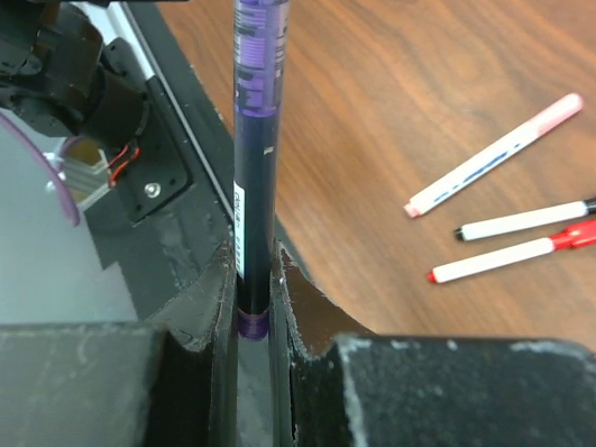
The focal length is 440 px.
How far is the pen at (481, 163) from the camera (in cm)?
26.7
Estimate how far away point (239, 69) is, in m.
0.09
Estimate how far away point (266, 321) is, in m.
0.12
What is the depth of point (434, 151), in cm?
30.6
